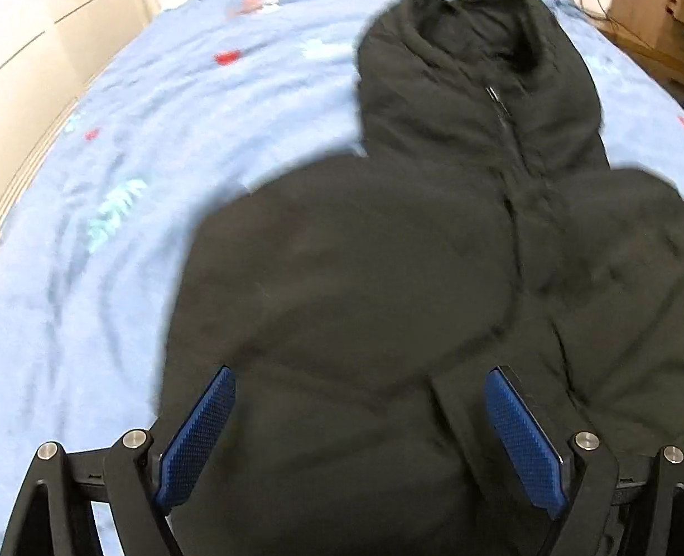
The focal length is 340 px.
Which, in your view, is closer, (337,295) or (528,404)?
(528,404)

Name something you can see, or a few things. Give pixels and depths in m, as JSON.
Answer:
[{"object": "black hooded puffer jacket", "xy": [407, 284], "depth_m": 0.159}, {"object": "blue bed cover", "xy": [90, 284], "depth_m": 0.276}]

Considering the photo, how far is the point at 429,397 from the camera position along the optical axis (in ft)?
0.441

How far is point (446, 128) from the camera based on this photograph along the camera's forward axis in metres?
0.261

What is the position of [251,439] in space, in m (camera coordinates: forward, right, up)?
(0.126, -0.037, -0.066)

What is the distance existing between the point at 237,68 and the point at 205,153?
0.216m

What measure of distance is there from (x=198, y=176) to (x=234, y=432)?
11.01 inches

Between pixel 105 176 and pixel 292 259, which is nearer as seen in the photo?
pixel 292 259

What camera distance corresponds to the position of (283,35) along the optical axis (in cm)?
51.0

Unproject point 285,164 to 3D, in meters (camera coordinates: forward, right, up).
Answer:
(0.314, -0.055, 0.108)

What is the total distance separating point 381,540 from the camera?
0.327 feet

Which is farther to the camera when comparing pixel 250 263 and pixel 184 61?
pixel 184 61

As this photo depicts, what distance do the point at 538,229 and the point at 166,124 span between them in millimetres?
455

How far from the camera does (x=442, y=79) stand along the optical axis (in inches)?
10.15

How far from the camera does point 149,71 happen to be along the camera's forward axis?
51.3 centimetres

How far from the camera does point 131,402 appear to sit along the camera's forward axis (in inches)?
8.55

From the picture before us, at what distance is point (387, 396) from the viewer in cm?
13.4

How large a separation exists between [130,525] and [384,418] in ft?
0.341
